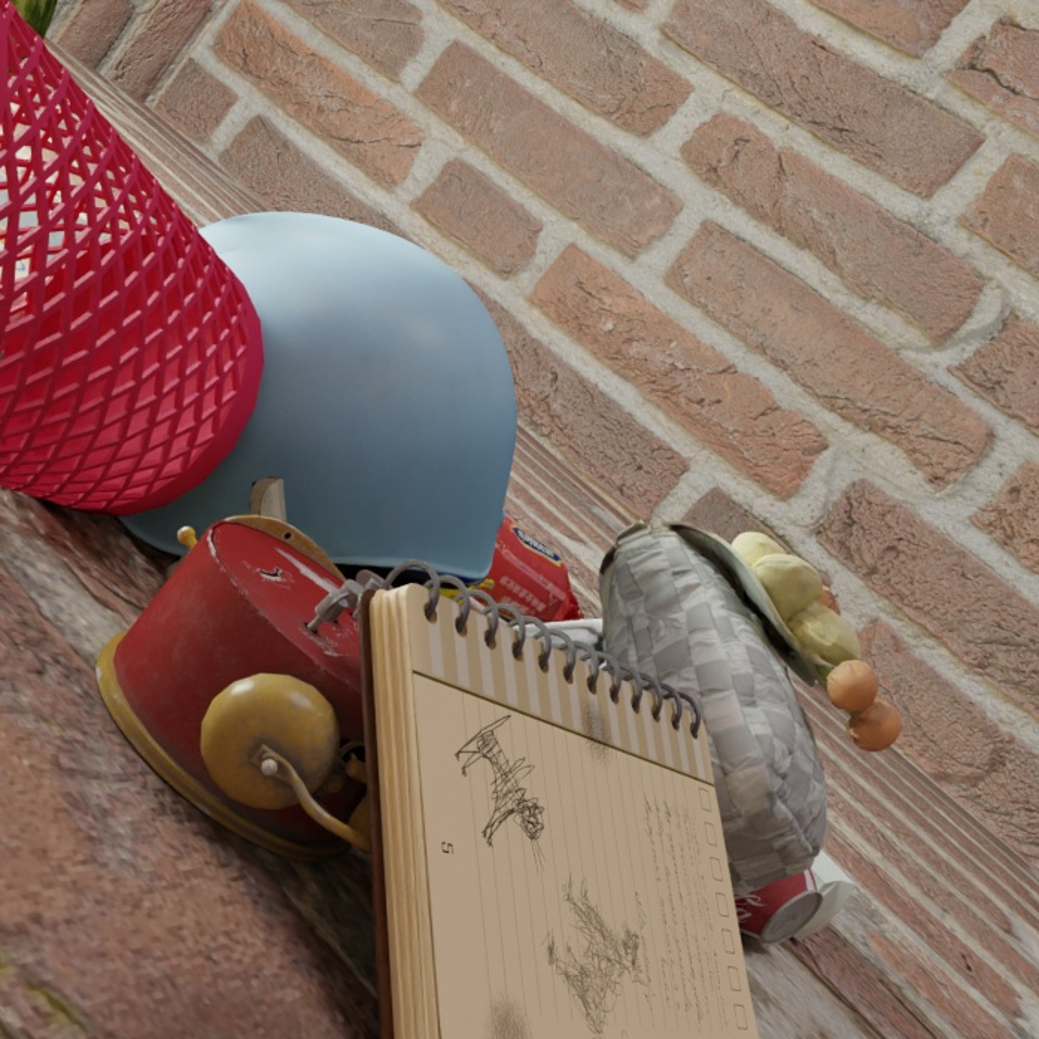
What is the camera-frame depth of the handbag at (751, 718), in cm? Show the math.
Edges: (633, 525), (812, 860)
Real size across the view ≈ 18.5 cm
Size in the image = √((812 - 633)² + (860 - 525)²) = 380 px
Focal length ≈ 1370 px
Depth = focal length · real size / size in the image = 1370 · 18.5 / 380 = 66.7 cm
